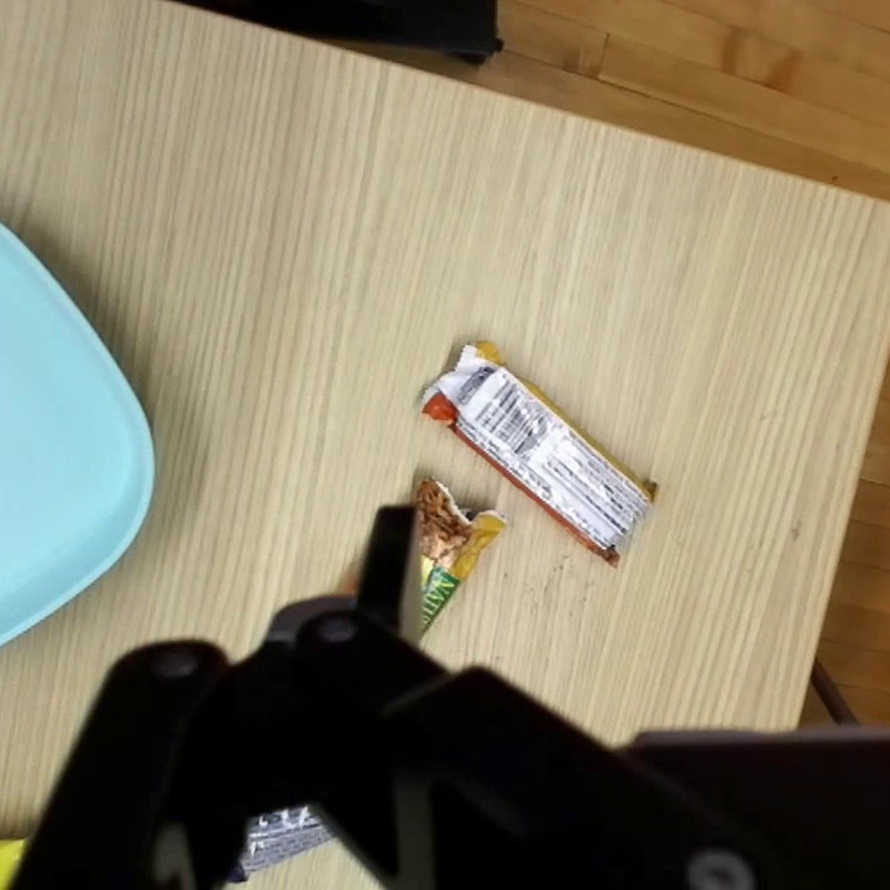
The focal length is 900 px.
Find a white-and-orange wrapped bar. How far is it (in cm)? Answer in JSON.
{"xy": [548, 450], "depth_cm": 41.7}
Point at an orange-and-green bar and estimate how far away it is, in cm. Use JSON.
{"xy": [443, 550], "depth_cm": 41.5}
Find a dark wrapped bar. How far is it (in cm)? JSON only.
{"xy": [282, 839], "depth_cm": 42.8}
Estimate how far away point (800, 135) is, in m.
1.190
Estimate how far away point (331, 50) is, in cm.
40.4
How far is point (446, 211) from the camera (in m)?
0.421
